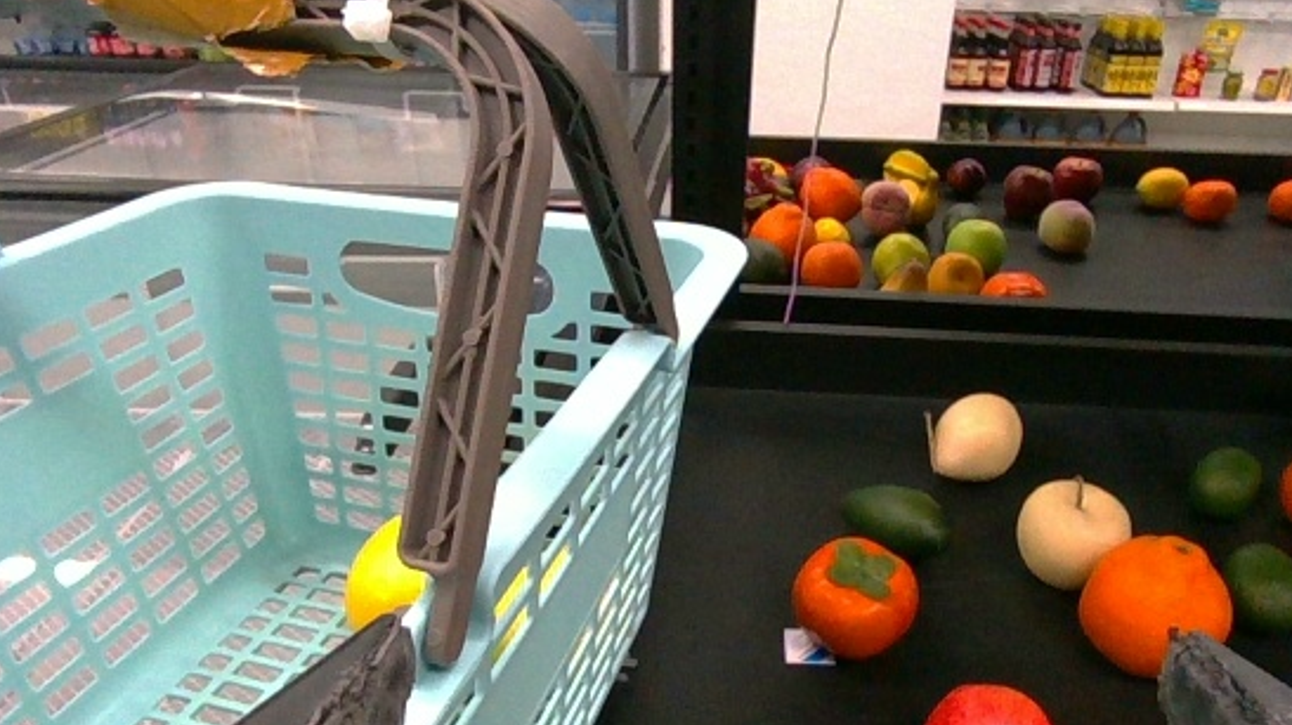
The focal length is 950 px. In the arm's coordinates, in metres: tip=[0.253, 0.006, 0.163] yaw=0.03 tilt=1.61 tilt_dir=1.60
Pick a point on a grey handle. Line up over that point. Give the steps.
Grey handle: at (501, 282)
Going straight down, the gripper lands: below the picture
Gap right in the picture: about -0.046 m
Gap up in the picture: about 0.094 m
Picture right, in the arm's axes = (cos(yaw), sin(yaw)) = (cos(0.03), sin(0.03)) = (1.000, 0.030)
Picture up, in the arm's axes = (-sin(yaw), cos(yaw)) = (-0.030, 1.000)
Move = gap right * picture right + gap up * picture up = -0.046 * (1.000, 0.030) + 0.094 * (-0.030, 1.000) = (-0.049, 0.093) m
Target = tip + move = (0.253, 0.006) + (-0.049, 0.093) = (0.204, 0.099) m
Distance to move = sqrt((-0.049)^2 + 0.093^2) = 0.105 m
Lined up before moving (within 0.02 m)? 0.105 >= 0.02, so no
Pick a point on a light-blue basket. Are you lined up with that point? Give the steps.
Light-blue basket: at (211, 423)
Going straight down, the gripper lands: below the picture
Gap right in the picture: about -0.245 m
Gap up in the picture: about 0.339 m
Picture right, in the arm's axes = (cos(yaw), sin(yaw)) = (cos(0.03), sin(0.03)) = (1.000, 0.030)
Picture up, in the arm's axes = (-sin(yaw), cos(yaw)) = (-0.030, 1.000)
Move = gap right * picture right + gap up * picture up = -0.245 * (1.000, 0.030) + 0.339 * (-0.030, 1.000) = (-0.255, 0.332) m
Target = tip + move = (0.253, 0.006) + (-0.255, 0.332) = (-0.002, 0.338) m
Distance to move = sqrt((-0.255)^2 + 0.332^2) = 0.419 m
Lined up (within 0.02 m)? 0.419 >= 0.02, so no
